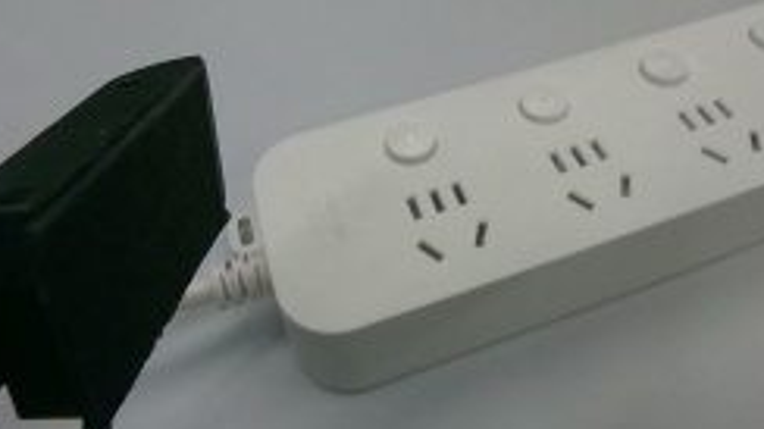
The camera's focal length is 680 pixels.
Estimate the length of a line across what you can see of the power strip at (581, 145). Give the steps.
Physical size ≈ 7.3 cm
Endpoints: (554, 63), (630, 288)
Apparent size = √((630 - 554)² + (288 - 63)²) = 237 px
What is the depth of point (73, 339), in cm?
6.7
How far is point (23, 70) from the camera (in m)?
0.27
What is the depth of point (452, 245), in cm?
17.0
